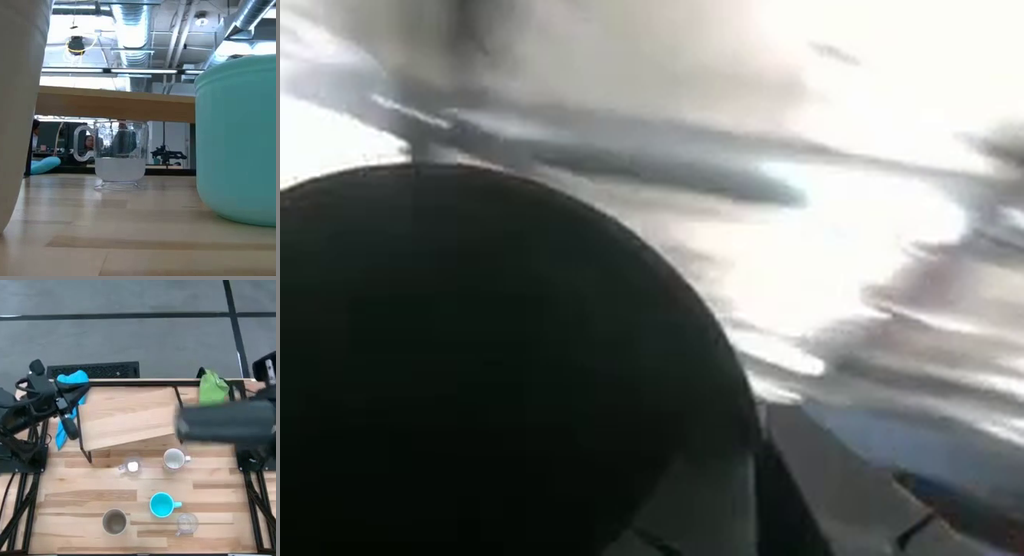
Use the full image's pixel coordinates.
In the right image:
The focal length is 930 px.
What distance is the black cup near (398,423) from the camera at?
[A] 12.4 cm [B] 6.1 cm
A
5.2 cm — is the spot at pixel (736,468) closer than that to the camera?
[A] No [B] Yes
A
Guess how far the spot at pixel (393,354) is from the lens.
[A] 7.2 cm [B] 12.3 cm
B
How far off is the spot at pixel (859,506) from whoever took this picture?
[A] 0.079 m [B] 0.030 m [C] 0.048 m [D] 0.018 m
A
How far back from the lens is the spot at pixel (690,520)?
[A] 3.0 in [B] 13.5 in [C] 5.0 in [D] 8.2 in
A
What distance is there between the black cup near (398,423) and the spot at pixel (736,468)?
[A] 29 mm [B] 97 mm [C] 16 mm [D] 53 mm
D
